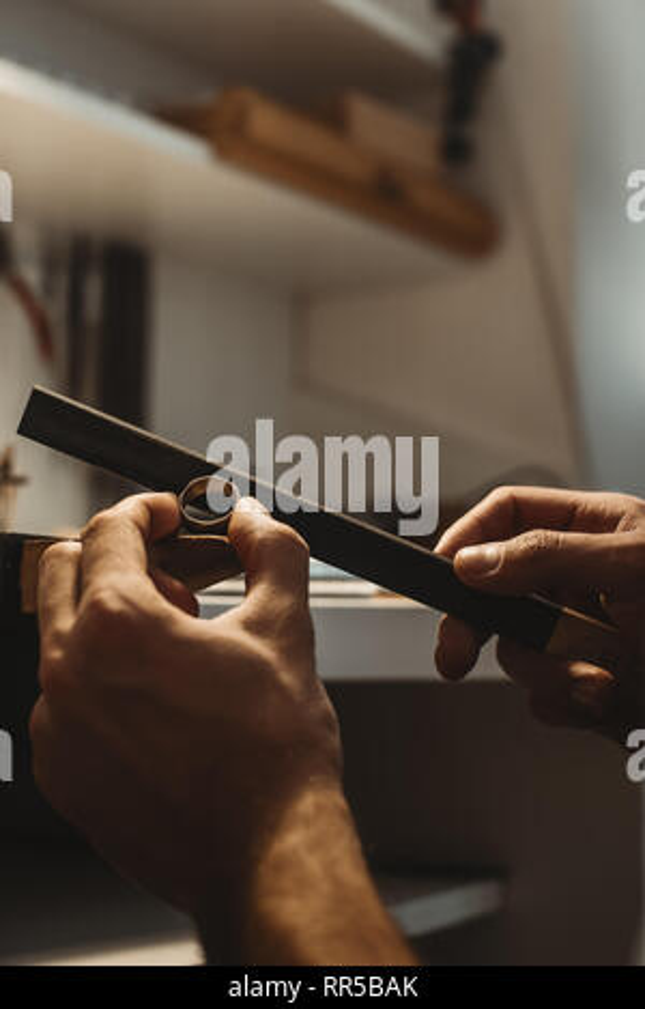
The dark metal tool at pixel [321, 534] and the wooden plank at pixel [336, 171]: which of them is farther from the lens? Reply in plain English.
Checking the dark metal tool at pixel [321, 534] against the wooden plank at pixel [336, 171], the farther from the camera turns out to be the wooden plank.
